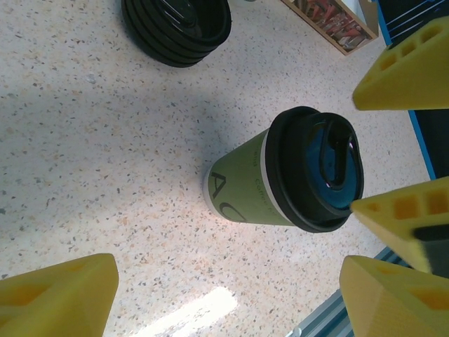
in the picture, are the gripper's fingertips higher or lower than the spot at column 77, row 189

Lower.

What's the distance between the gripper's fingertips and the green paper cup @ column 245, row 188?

About 0.103 m.

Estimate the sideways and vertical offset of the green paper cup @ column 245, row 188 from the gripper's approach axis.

Right by 0.012 m, down by 0.028 m.

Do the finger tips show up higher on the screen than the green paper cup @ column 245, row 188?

No.

